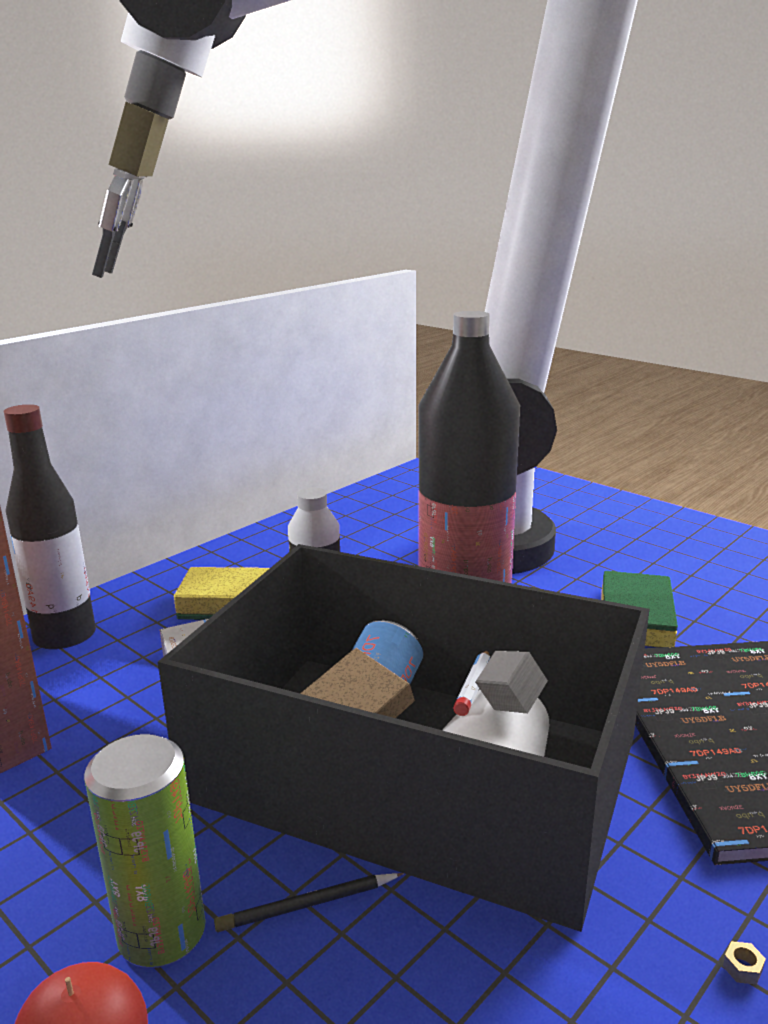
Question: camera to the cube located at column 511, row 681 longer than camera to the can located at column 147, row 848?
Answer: Yes

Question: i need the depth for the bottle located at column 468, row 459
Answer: Around 72.0 centimeters

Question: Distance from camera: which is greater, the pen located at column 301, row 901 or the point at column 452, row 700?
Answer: The point at column 452, row 700

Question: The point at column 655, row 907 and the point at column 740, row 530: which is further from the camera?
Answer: The point at column 740, row 530

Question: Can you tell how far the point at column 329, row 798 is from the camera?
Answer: Around 57.1 centimeters

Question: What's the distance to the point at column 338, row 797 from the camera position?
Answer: Around 56.7 centimeters

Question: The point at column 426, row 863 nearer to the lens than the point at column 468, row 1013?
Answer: No

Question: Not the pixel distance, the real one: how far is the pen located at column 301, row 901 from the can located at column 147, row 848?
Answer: Around 12.3 centimeters

